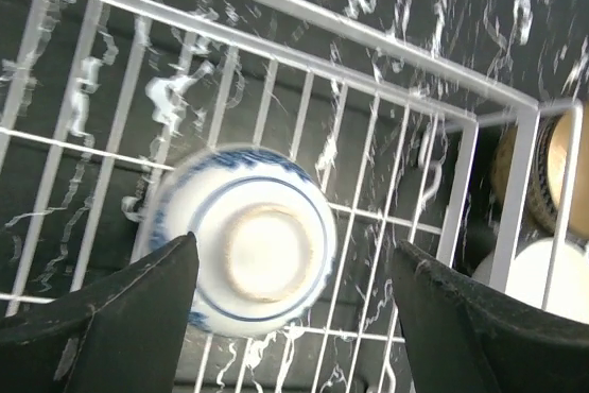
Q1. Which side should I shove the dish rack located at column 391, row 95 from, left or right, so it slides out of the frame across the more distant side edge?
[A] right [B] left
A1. [A]

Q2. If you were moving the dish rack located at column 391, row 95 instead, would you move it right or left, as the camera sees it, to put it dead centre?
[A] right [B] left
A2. [B]

